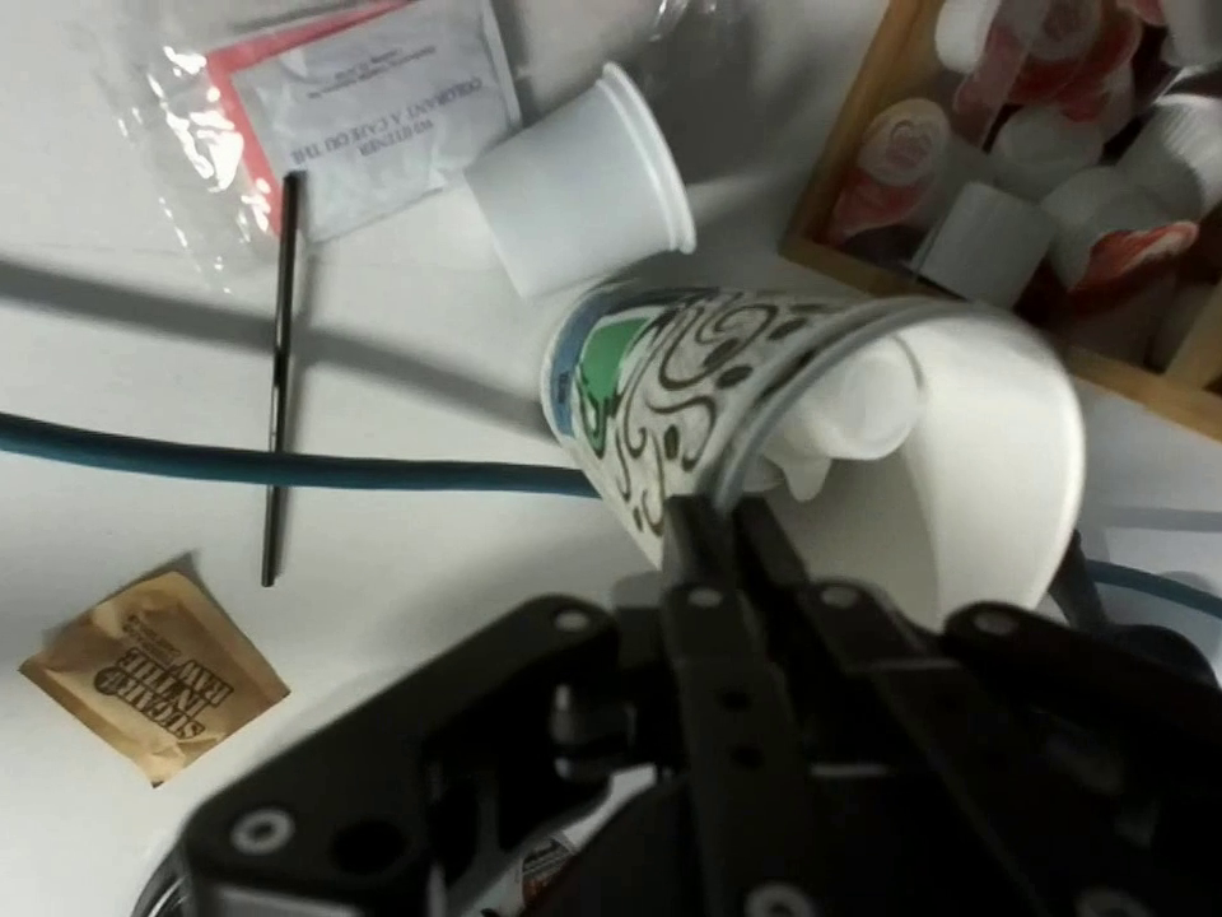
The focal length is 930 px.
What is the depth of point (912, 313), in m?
0.161
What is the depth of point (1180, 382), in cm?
17.4
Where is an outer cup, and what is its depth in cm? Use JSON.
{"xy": [575, 186], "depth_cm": 21.7}
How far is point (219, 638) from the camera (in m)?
0.278
